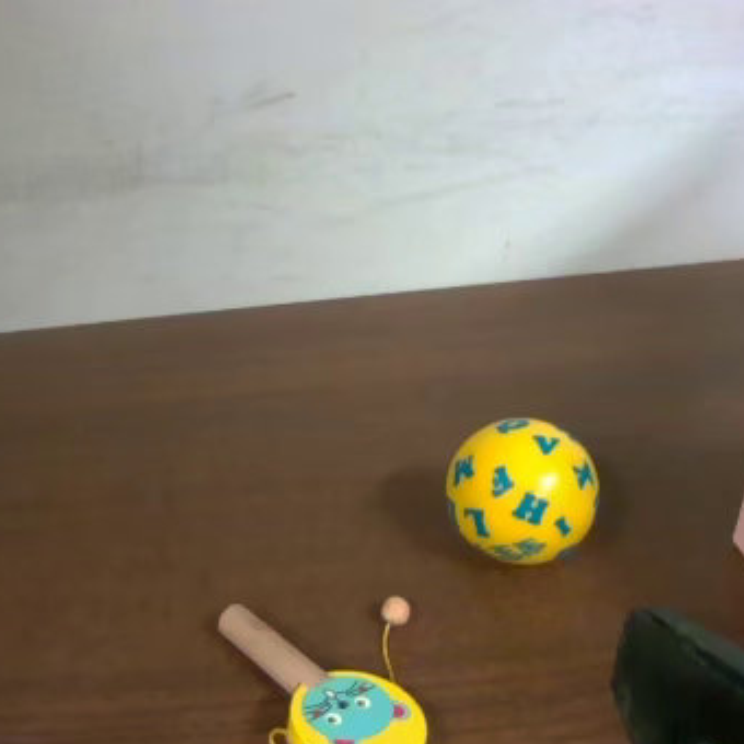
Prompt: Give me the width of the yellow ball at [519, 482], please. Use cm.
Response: 7

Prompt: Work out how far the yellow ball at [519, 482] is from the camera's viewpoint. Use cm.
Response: 31

